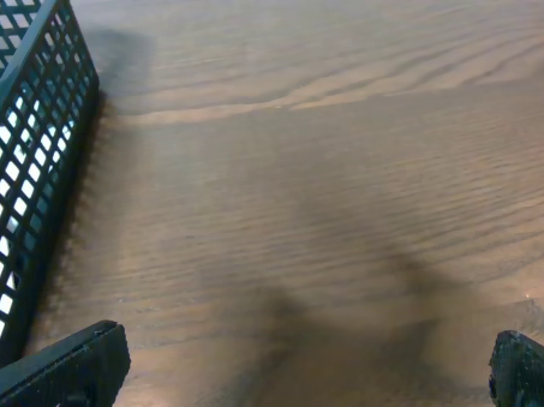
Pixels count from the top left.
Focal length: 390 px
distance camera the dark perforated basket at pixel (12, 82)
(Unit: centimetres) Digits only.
20.4
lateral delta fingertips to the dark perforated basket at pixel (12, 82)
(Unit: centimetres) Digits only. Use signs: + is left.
15.6
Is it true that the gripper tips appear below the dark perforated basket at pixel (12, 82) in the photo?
yes
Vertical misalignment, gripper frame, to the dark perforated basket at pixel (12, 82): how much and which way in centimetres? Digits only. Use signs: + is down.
-5.0
